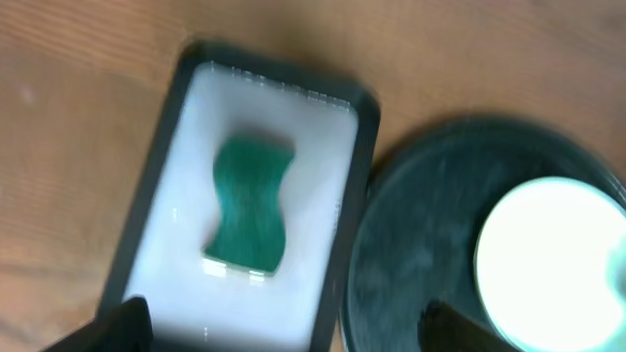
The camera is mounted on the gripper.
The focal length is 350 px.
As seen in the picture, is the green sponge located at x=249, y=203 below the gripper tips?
No.
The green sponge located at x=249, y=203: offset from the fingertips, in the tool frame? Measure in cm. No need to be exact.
left by 3, down by 7, forward by 20
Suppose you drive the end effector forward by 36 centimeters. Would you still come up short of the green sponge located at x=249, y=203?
No.
